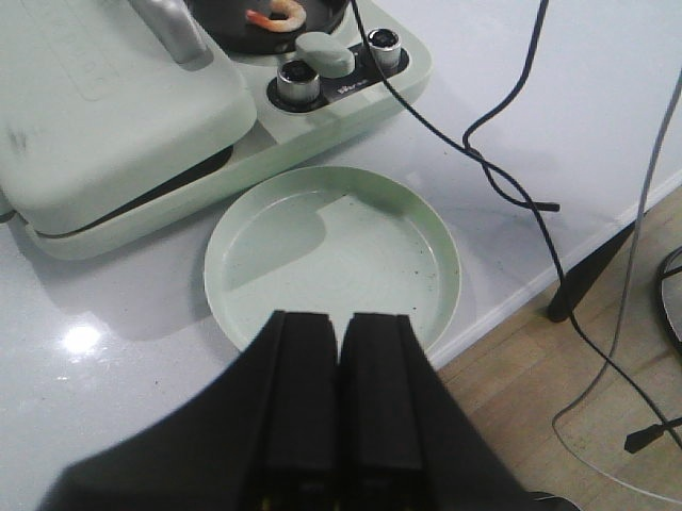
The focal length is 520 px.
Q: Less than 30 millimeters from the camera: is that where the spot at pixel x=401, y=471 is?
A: no
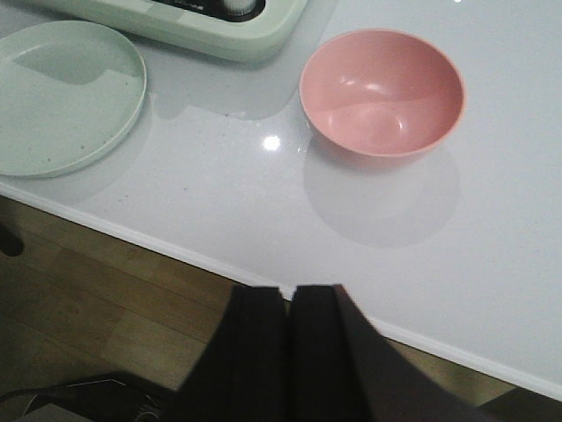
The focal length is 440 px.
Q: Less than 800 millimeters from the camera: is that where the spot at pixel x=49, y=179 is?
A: yes
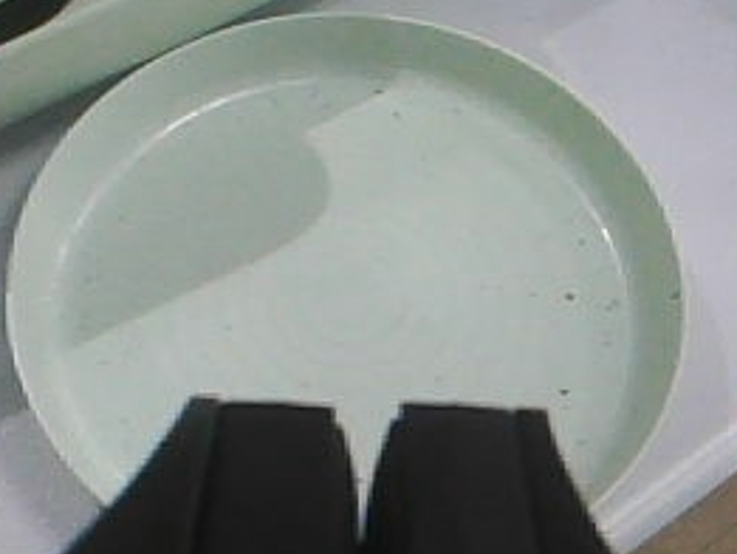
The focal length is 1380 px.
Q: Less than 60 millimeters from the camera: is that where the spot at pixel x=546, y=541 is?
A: no
